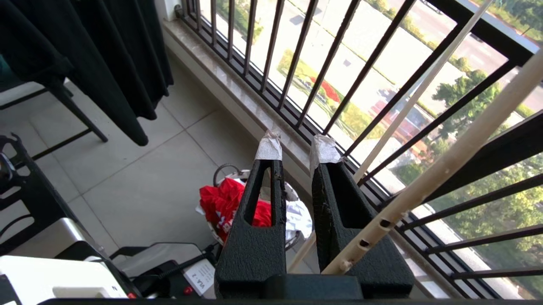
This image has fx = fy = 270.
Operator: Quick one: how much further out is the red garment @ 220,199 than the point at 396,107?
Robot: About 0.167 metres.
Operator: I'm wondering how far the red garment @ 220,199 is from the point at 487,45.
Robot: About 0.869 metres.
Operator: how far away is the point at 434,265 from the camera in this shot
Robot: About 1.089 metres.
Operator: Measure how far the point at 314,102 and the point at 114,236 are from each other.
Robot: About 1.088 metres.
